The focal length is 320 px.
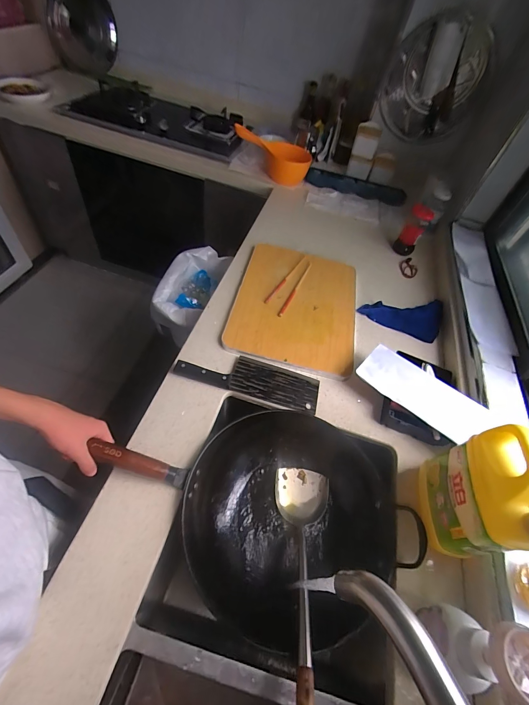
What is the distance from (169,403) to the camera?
0.603 m

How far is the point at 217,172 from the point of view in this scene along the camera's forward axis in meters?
1.192

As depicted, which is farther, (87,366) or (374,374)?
(87,366)

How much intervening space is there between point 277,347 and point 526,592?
21.32 inches

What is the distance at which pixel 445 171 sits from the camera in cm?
115.4

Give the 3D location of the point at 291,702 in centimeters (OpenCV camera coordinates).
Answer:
(3.4, 44.5, 40.1)

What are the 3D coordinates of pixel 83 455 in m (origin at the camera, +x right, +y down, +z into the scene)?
(-0.262, 0.149, 0.457)

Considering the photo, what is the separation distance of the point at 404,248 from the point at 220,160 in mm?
766

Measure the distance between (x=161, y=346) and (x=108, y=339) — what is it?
30.4cm

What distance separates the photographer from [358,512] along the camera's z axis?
1.935 ft

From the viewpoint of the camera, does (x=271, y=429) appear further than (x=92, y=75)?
No

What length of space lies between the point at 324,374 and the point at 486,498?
348 mm

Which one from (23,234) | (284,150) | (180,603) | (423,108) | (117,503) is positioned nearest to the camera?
(117,503)

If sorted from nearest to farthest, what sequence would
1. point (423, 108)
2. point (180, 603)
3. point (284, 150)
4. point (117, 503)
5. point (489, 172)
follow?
point (117, 503) → point (180, 603) → point (489, 172) → point (284, 150) → point (423, 108)

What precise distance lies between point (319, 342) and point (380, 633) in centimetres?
57.7

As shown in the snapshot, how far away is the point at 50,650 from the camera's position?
38.3 cm

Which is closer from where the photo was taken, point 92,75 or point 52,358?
point 92,75

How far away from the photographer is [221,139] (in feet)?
4.342

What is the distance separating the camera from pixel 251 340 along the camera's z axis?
71.2 cm

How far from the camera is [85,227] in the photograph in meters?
1.600

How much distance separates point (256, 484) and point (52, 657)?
354 mm

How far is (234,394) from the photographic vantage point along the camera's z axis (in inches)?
25.11

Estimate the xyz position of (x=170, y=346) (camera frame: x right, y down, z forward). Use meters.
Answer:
(-0.557, -0.033, 1.869)
